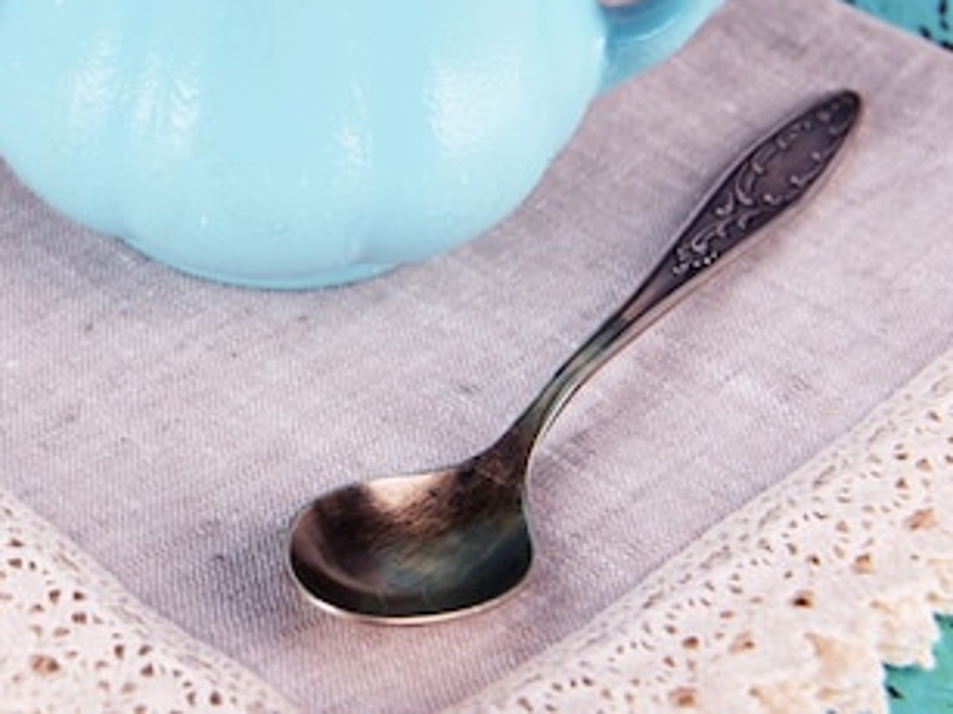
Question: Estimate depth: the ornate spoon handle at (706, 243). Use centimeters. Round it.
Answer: 54 centimeters

